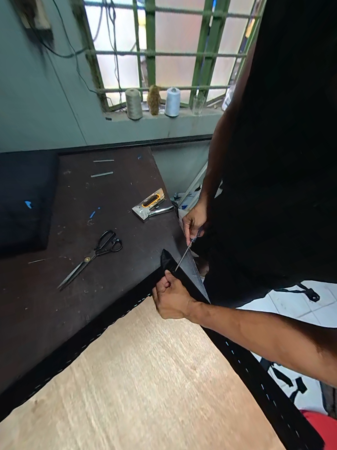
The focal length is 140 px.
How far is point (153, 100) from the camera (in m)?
0.737
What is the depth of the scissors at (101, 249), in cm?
52.5
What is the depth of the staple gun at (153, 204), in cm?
64.9
